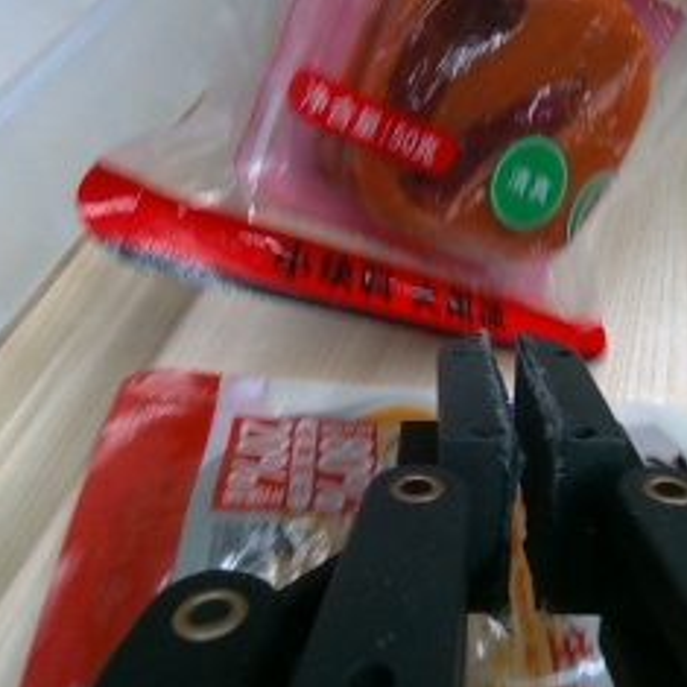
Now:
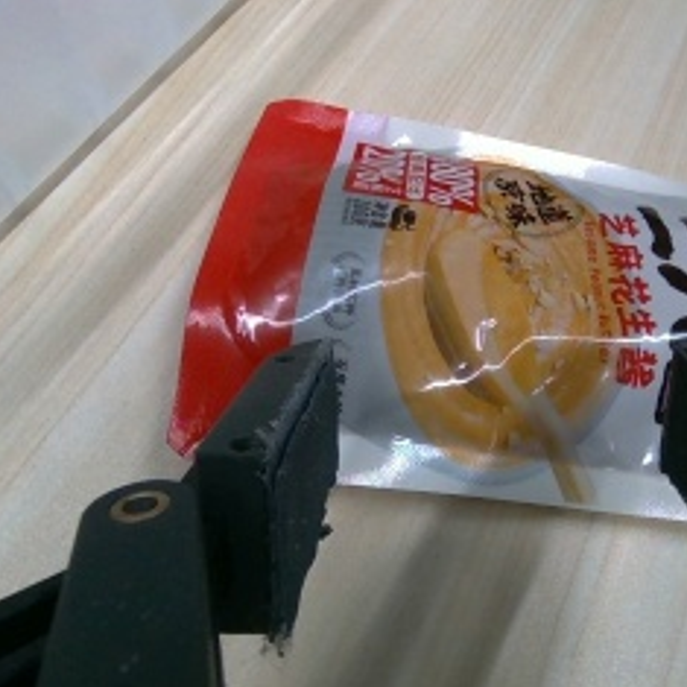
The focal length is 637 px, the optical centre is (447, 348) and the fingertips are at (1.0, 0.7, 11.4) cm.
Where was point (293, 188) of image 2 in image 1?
[149, 519]
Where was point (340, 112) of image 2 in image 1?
[210, 379]
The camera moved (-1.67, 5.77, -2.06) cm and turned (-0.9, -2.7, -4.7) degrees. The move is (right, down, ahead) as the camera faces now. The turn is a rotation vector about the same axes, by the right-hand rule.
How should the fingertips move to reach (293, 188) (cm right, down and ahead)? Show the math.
In image 1: (149, 519)
Lens distortion: small
Without the rotation = (149, 519) rotated by (0.9, 2.7, 4.7) degrees = (174, 482)
Shift in y = 482 - 188 = 294 px
Pixels from centre = 482 - 348 = 134 px
Depth = (focal length * move down - pixels from centre * move ahead) / shift = (637 * 5.77 - 134 * (-2.06)) / 294 = (3675.49 - (-276.04)) / 294 = 3951.53 / 294 = 13.4 cm
Right of the camera = (x - centre x) * depth / focal length = (293 - 447) * 13.4 / 637 = -3.2 cm
Down from the camera = (y - centre y) * depth / focal length = (188 - 348) * 13.4 / 637 = -3.4 cm
From the fingertips = (right, down, depth) - fingertips = (-3.2, -3.4, 13.4) - (1.0, 0.7, 11.4) = (-4.2, -4.1, 2.0) cm
Between the fingers? no
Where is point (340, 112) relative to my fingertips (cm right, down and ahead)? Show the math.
In image 1: (210, 379)
Lens distortion: small
Without the rotation = (210, 379) rotated by (0.9, 2.7, 4.7) degrees = (242, 351)
Shift in y = 351 - 112 = 239 px
Pixels from centre = 351 - 348 = 3 px
Depth = (focal length * move down - pixels from centre * move ahead) / shift = (637 * 5.77 - 3 * (-2.06)) / 239 = (3675.49 - (-6.18)) / 239 = 3681.67 / 239 = 15.4 cm
Right of the camera = (x - centre x) * depth / focal length = (340 - 447) * 15.4 / 637 = -2.6 cm
Down from the camera = (y - centre y) * depth / focal length = (112 - 348) * 15.4 / 637 = -5.7 cm
From the fingertips = (right, down, depth) - fingertips = (-2.6, -5.7, 15.4) - (1.0, 0.7, 11.4) = (-3.6, -6.4, 4.0) cm
Between the fingers? no
